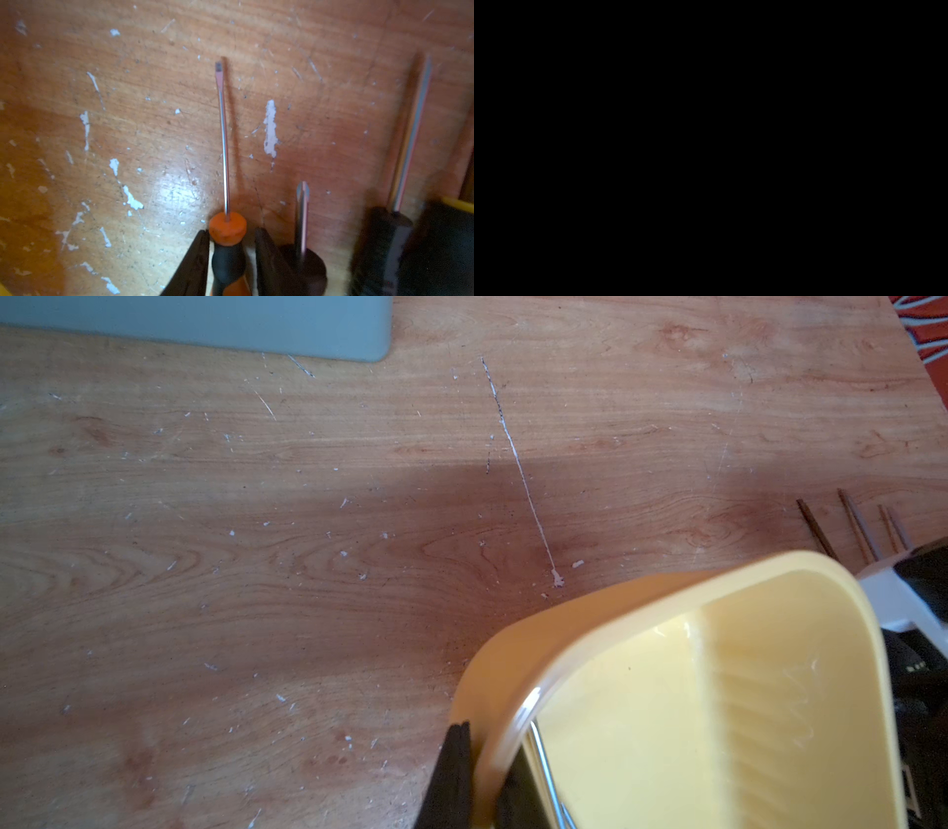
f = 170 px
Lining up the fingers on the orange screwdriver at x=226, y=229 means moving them 0.3 centimeters left and 1.5 centimeters up.
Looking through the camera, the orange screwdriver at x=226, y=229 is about 8.4 centimeters away.
